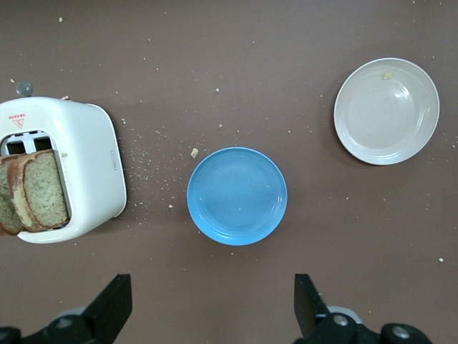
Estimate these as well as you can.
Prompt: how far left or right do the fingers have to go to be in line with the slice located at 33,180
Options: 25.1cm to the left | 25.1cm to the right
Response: 25.1cm to the left

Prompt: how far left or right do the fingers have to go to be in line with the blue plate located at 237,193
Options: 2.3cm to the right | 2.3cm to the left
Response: 2.3cm to the right

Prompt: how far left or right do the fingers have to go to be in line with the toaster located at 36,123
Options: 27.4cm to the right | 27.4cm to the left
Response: 27.4cm to the left

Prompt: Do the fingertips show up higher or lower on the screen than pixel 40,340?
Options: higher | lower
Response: higher

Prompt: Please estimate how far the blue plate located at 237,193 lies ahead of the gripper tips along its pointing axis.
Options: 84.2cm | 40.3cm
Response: 40.3cm

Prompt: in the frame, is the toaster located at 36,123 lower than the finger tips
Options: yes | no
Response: no

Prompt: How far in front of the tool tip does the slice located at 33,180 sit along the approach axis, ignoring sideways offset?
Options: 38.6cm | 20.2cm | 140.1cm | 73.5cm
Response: 20.2cm

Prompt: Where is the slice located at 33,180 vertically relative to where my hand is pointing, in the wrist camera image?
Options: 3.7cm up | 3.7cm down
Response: 3.7cm up

